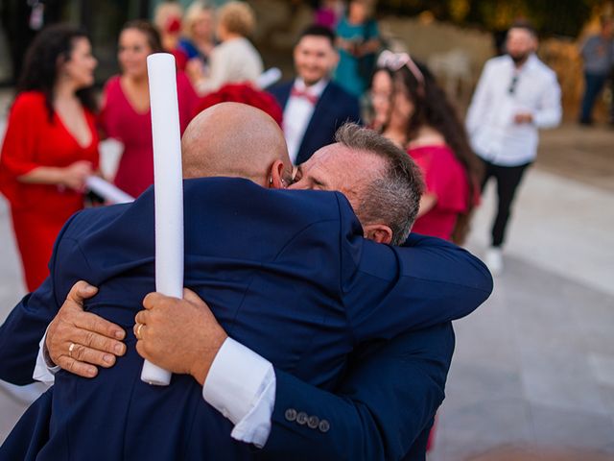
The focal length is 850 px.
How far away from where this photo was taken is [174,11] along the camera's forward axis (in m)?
8.37

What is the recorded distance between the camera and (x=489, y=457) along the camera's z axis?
1902 millimetres

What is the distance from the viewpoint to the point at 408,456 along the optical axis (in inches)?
65.3

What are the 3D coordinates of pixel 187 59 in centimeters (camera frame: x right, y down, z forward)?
(-111, -160, 795)

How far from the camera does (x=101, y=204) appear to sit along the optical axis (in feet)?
14.2

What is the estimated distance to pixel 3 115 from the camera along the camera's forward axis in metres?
9.90

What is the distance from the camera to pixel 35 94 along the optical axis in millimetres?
4098

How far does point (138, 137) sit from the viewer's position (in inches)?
192

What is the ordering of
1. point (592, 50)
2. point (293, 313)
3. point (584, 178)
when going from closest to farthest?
point (293, 313)
point (584, 178)
point (592, 50)

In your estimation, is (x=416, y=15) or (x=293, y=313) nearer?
(x=293, y=313)

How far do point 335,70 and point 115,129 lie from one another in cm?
499

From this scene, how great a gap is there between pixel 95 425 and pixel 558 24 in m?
18.4

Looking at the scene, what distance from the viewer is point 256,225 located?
1399 mm

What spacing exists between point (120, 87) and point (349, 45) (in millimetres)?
4801

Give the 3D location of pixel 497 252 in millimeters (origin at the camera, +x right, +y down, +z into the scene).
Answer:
(1477, 167, 6602)

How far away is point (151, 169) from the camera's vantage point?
15.9ft

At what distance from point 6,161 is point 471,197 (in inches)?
85.4

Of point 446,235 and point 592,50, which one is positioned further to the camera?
point 592,50

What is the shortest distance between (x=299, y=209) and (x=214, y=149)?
22 centimetres

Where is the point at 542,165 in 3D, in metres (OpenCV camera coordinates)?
(2.92, -0.80, 10.55)

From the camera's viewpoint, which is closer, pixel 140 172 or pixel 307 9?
pixel 140 172

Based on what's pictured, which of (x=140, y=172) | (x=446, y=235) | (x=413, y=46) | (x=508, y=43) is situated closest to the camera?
(x=446, y=235)

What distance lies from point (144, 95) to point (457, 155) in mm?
2093
